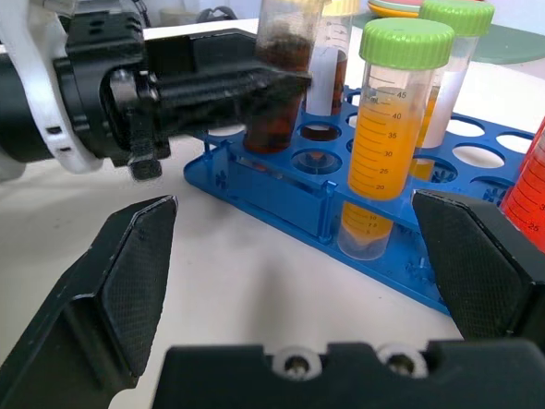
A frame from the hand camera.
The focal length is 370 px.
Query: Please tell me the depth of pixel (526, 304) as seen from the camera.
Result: Around 6.3 cm.
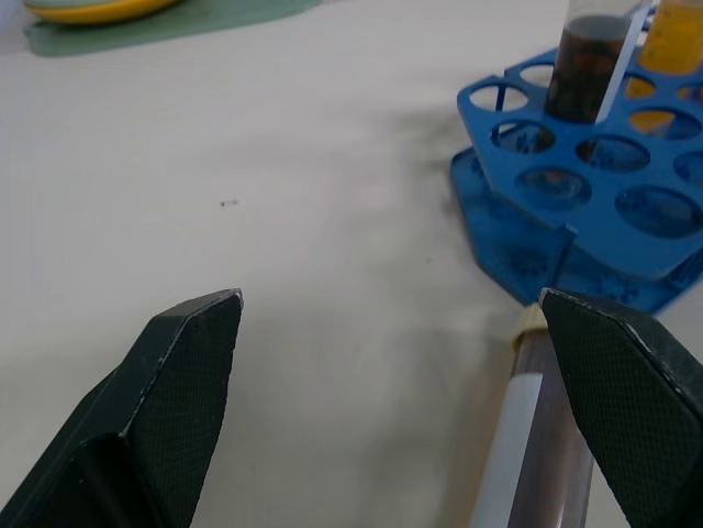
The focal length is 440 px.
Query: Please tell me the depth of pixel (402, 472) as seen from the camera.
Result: Around 13.6 cm.
